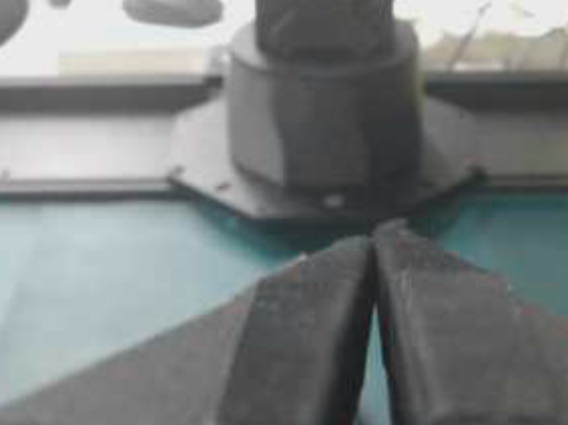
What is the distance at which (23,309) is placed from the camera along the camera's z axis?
664 mm

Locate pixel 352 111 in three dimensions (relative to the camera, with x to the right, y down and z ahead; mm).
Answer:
(36, -54, 692)

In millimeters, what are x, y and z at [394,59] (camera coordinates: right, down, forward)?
(58, -81, 688)

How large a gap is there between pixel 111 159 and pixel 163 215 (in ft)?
0.25

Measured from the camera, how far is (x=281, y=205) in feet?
2.31

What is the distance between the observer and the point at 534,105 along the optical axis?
2.726 ft

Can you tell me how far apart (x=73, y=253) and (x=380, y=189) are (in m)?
0.17

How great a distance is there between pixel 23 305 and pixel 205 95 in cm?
23.2

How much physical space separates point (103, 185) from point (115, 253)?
66mm

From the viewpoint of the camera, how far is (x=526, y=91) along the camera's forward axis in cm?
84.7

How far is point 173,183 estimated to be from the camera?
743 mm

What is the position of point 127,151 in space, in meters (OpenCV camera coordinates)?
(-0.096, -0.038, 0.807)

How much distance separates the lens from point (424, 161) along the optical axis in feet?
2.40

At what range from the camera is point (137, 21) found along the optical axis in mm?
1067

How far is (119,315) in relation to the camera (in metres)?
0.66

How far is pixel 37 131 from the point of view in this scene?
83.1cm

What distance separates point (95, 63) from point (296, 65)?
327 millimetres
